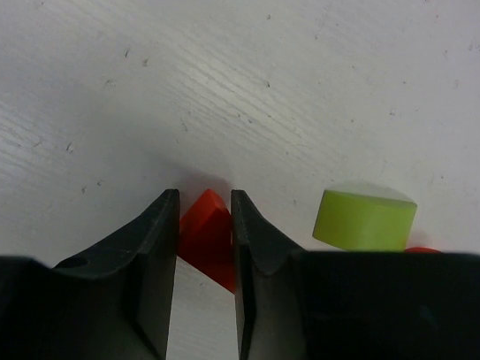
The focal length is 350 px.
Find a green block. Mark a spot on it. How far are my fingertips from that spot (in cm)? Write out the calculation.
Where the fingertips would meet: at (201, 214), depth ≈ 14.8 cm
Green block: at (353, 221), depth ≈ 15.9 cm
Forward = object depth - fingertip depth = 15.9 - 14.8 = 1.1 cm
Right of the fingertips ≈ 7.0 cm
Down from the fingertips ≈ 0.5 cm
Straight-line distance = √(forward² + right² + down²) = √(1.1² + 7.0² + 0.5²) = 7.1 cm
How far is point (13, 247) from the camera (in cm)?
14.1
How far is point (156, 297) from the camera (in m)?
0.093
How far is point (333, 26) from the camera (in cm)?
15.0
